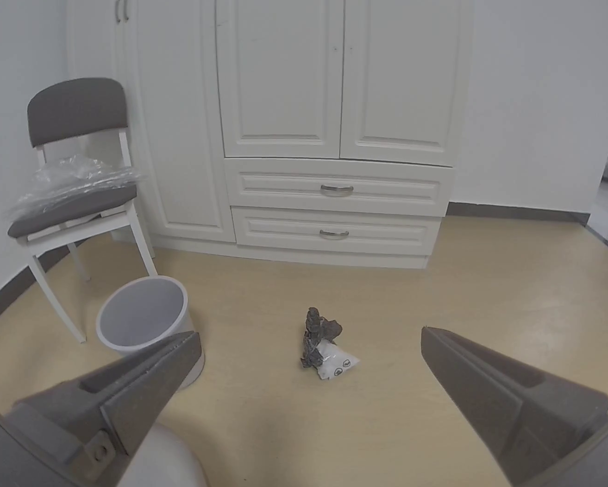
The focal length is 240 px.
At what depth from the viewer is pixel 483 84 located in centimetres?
91.7

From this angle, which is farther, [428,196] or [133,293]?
[428,196]

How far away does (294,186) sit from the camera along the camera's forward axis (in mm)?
799

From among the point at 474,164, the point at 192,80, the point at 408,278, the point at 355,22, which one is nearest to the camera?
the point at 355,22

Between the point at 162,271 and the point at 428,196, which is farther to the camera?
the point at 162,271

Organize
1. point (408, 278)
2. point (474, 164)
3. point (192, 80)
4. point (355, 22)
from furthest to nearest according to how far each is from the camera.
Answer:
point (474, 164)
point (408, 278)
point (192, 80)
point (355, 22)

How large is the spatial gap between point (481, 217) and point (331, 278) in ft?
3.76

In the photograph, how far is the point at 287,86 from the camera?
2.072 ft

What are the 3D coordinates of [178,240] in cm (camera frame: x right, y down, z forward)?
(-58.4, -0.2, 104.3)

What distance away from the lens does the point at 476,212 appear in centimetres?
131.2

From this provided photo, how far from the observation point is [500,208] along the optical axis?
50.12 inches

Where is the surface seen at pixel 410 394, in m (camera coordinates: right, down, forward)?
(0.270, 0.393, 0.543)

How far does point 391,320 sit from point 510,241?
959 mm

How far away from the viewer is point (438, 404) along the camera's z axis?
0.51 metres

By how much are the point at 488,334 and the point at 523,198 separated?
45.33 inches

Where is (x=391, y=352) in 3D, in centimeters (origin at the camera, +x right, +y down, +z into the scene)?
(25.4, 32.0, 65.4)

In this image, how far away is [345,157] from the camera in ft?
2.40

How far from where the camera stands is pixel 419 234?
850 millimetres

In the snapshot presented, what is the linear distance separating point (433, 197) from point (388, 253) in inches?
10.81

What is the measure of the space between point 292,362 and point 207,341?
0.878ft

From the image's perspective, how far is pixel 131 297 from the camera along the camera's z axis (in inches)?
21.43

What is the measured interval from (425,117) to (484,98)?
0.79 meters

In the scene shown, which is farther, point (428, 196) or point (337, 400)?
point (428, 196)
